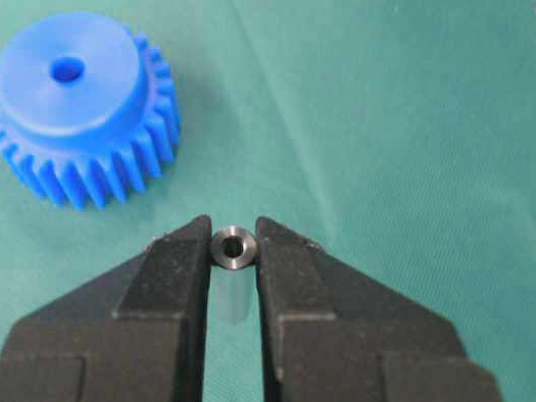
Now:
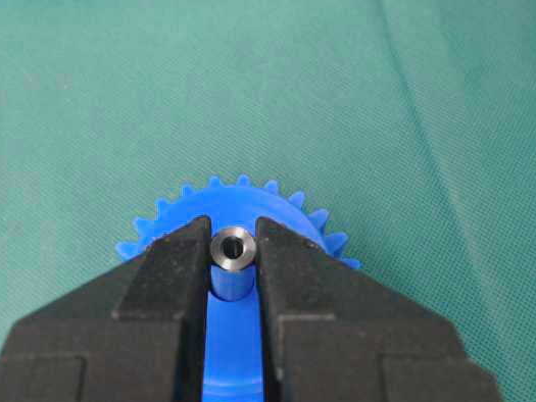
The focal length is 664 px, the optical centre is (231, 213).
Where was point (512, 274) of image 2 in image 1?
[297, 81]
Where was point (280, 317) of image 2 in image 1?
on the gripper
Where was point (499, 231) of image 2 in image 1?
[288, 54]
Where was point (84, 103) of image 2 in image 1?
out of view
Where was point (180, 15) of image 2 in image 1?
out of view
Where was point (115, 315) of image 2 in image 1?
on the gripper
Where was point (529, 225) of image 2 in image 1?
[309, 48]
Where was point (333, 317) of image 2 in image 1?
on the gripper
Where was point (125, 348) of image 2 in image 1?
on the gripper
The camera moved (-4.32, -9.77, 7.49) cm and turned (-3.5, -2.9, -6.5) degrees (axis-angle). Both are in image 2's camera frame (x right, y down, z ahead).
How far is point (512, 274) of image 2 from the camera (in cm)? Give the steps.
Match in image 1: (297, 81)
Lens distortion: small
With the camera's turn undone = (297, 81) rotated by (3.5, 2.9, 6.5) degrees = (349, 48)
Shift in y = 48 - 274 = -226 px
Pixels from centre = 48 - 213 = -165 px
Depth = (focal length × move down - pixels from centre × move ahead) / shift = (664 × (-9.77) - (-165) × 7.49) / (-226) = (-6487.28 - (-1235.85)) / (-226) = -5251.43 / (-226) = 23.2 cm
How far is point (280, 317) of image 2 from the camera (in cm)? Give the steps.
Match in image 1: it moves with the camera, so can't triangulate
Estimated depth ≈ 10.0 cm
